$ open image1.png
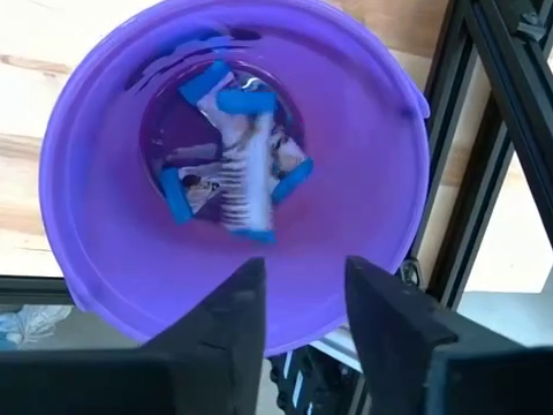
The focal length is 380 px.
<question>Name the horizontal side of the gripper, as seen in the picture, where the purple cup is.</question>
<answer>left</answer>
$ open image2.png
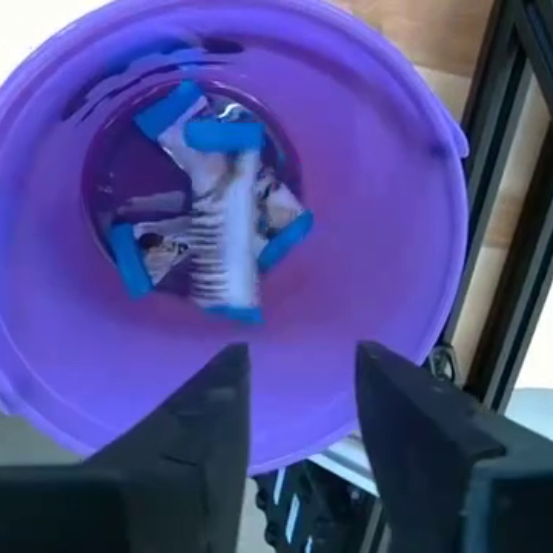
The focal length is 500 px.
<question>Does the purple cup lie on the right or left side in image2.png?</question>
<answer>left</answer>
